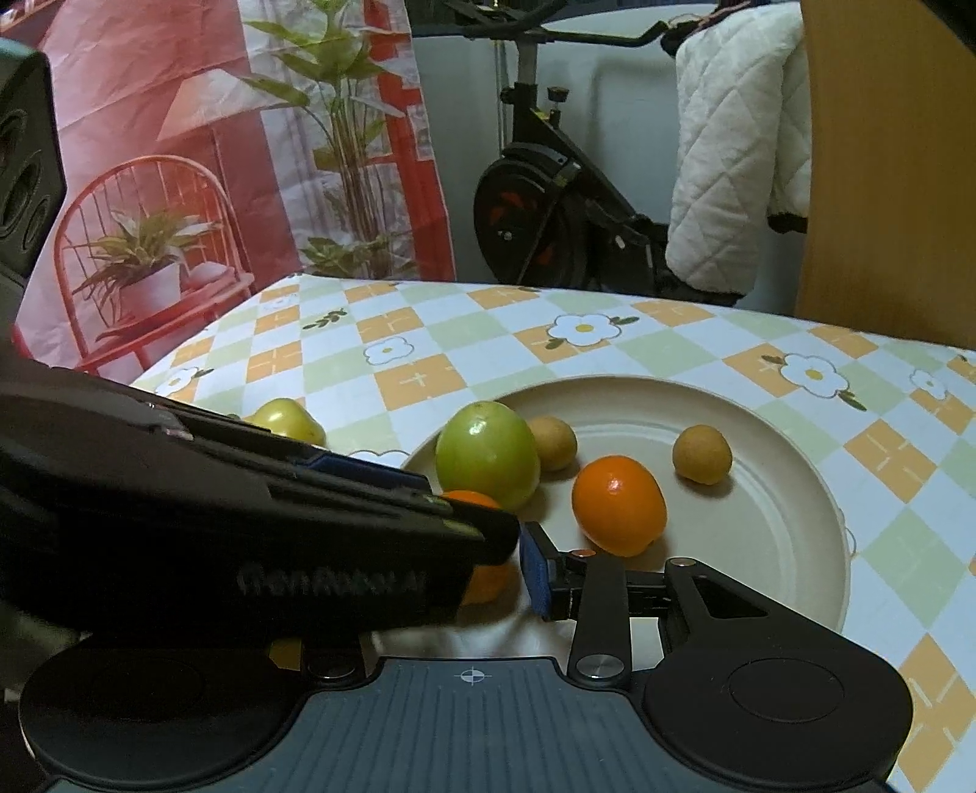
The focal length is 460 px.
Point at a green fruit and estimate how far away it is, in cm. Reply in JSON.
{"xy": [486, 452], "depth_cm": 18.0}
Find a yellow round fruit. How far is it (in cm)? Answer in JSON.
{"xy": [699, 455], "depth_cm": 18.4}
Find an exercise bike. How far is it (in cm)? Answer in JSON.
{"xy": [550, 218], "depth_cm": 107.0}
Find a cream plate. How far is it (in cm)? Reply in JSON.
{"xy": [770, 527], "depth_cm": 16.2}
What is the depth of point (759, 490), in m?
0.177
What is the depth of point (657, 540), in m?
0.176
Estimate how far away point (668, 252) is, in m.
0.670
